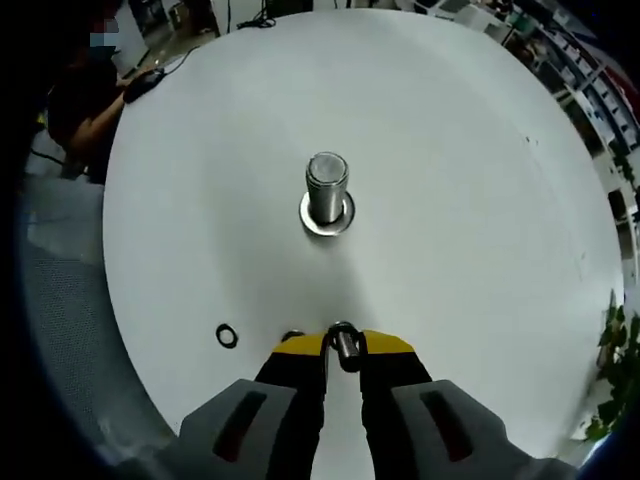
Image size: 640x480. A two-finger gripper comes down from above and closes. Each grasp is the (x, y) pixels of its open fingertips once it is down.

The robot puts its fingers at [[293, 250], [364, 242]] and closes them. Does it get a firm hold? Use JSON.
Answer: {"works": false, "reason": "misses"}

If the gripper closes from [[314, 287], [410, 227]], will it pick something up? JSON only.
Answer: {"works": false, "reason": "misses"}

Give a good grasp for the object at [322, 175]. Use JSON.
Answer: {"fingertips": [[293, 202], [360, 199]]}

